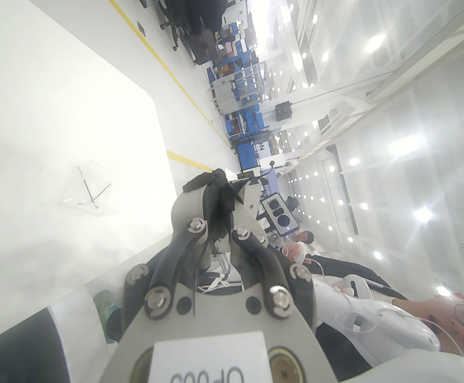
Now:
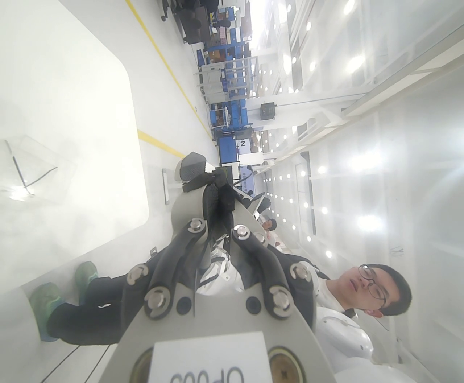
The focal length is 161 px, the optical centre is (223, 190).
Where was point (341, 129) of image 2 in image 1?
[369, 115]
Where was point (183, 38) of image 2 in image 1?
[193, 61]
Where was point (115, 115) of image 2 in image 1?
[148, 137]
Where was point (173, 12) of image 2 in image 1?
[182, 40]
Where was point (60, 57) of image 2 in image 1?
[106, 98]
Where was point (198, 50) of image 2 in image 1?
[208, 69]
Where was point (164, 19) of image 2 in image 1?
[175, 49]
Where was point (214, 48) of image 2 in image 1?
[222, 63]
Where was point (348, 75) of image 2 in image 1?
[369, 56]
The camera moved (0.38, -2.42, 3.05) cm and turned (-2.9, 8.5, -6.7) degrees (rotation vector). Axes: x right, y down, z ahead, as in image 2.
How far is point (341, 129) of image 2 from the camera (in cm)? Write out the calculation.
In image 1: (369, 115)
Lens distortion: small
With the camera's turn undone = (369, 115) rotated by (2.9, -8.5, 6.7) degrees = (340, 129)
Parallax in x = 340 - 341 = -1 px, too small to triangulate
Estimated depth ≈ 496.6 cm
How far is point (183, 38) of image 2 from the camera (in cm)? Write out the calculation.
In image 1: (193, 61)
Lens distortion: small
With the camera's turn undone = (193, 61) rotated by (2.9, -8.5, 6.7) degrees = (183, 38)
Parallax in x = 183 - 183 = 0 px, too small to triangulate
Estimated depth ≈ 357.7 cm
